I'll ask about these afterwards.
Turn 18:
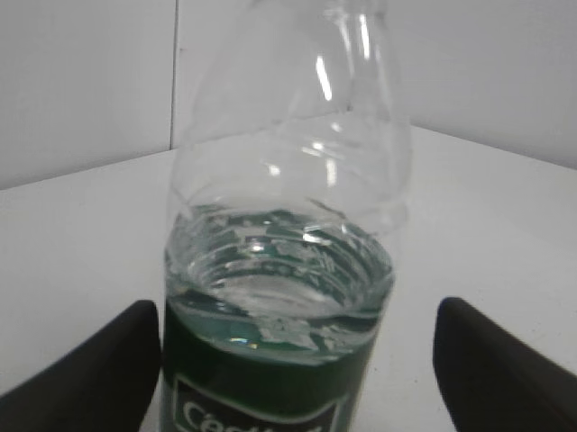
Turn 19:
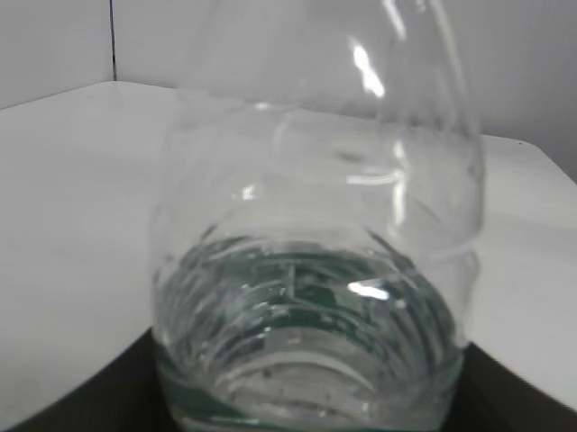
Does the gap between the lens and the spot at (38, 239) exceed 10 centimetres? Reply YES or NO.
YES
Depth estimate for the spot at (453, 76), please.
The camera is 49.5 centimetres from the spot at (453, 76).
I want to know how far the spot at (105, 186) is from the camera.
It's 32.6 centimetres away.
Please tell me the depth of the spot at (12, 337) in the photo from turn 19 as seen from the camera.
The spot at (12, 337) in the photo from turn 19 sits about 18.8 centimetres away.
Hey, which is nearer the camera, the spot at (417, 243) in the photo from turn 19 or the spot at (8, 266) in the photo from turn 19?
I'd say the spot at (8, 266) in the photo from turn 19.
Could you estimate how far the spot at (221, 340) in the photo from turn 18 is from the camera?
Its depth is about 9.8 centimetres.
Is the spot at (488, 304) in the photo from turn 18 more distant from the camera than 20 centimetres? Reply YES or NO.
YES
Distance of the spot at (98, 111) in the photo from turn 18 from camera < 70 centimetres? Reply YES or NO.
YES
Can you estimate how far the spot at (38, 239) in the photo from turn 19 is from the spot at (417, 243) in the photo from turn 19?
Around 23.2 centimetres, point to point.
